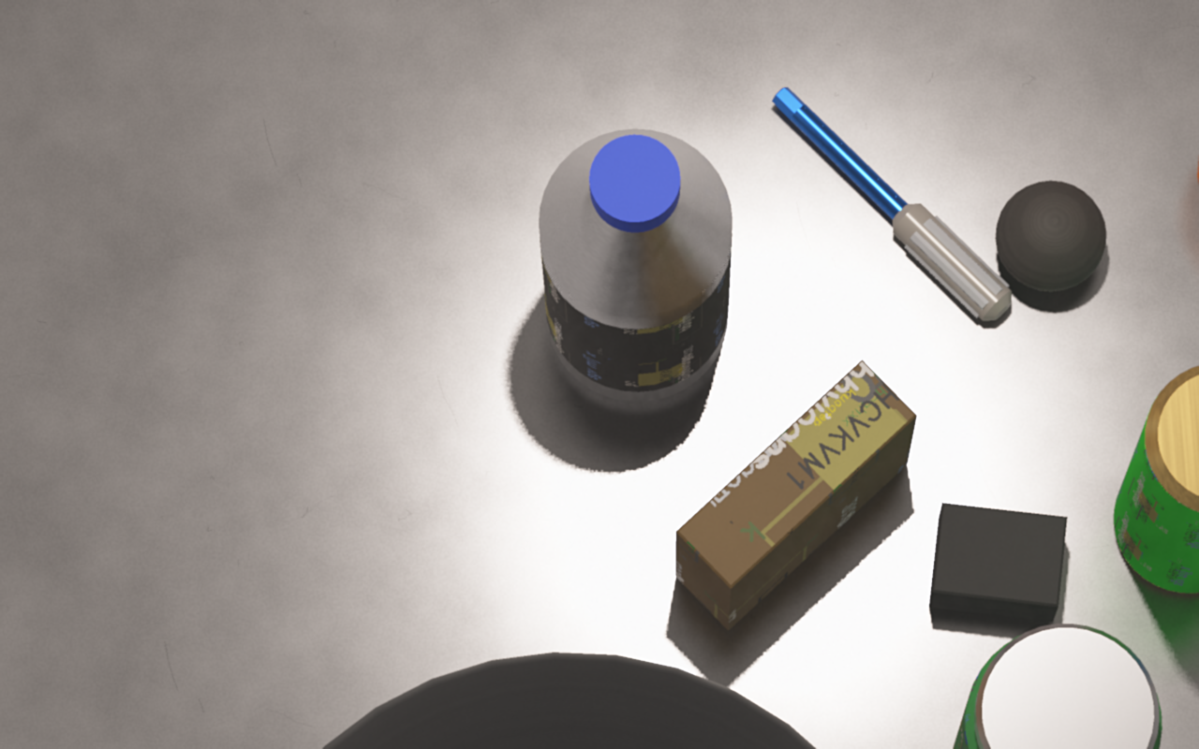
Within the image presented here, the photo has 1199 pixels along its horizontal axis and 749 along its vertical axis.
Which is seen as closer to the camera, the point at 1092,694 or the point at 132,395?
the point at 1092,694

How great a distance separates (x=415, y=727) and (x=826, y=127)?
266 mm

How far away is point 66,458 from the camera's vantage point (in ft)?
6.12

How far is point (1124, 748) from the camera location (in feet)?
5.63

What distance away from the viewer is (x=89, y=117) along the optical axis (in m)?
1.90

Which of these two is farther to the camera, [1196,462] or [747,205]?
[747,205]

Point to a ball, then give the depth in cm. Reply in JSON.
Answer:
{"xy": [1050, 236], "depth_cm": 184.1}

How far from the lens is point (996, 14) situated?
6.241 ft

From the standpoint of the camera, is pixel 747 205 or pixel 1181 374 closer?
pixel 1181 374

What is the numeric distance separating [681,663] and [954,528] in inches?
4.28

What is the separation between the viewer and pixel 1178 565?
1804 millimetres

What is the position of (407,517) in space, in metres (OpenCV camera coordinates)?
(-0.069, 0.051, 1.859)

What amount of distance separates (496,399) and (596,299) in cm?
13.0

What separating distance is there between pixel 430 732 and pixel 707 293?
190mm

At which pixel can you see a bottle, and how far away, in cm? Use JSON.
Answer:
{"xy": [636, 263], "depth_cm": 173.3}

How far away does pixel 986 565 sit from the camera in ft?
5.98

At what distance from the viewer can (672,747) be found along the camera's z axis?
1823 mm

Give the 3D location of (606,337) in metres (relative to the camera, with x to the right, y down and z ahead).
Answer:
(0.002, -0.013, 1.785)

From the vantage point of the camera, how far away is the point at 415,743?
1.82 metres
